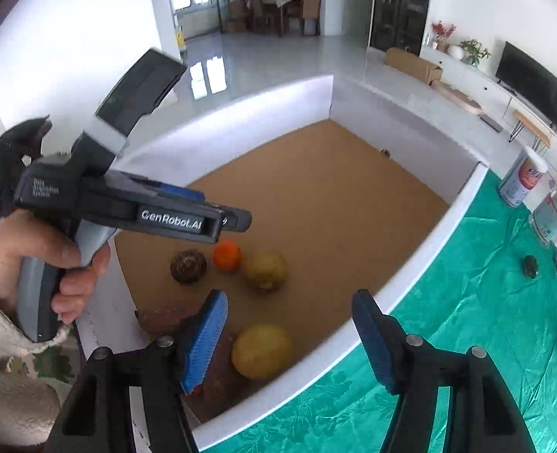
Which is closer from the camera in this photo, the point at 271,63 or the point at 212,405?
the point at 212,405

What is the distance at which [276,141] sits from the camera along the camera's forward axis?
370 mm

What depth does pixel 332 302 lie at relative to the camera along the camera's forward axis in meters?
0.227

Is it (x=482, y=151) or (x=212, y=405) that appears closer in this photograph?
(x=212, y=405)

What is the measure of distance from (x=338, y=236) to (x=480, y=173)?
19.7cm

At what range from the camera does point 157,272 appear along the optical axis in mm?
251

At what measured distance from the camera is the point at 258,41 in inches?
108.42

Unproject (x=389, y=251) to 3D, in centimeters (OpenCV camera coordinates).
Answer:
(12.9, 2.9, 25.4)

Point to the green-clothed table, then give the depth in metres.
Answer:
[477,314], 0.202 metres

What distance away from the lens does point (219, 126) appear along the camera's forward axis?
11.32 inches

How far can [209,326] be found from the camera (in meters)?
0.089

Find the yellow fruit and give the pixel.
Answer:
(262, 350)

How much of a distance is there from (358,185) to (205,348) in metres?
0.288

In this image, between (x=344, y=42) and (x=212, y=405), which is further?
(x=344, y=42)

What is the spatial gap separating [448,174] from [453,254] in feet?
0.362

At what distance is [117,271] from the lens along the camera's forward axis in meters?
0.247

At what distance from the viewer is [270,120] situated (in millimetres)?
335

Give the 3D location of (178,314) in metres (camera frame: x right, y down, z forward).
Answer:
(-0.095, 0.082, 0.200)

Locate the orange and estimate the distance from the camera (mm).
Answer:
(227,254), 242 mm

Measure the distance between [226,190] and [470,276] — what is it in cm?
35.3
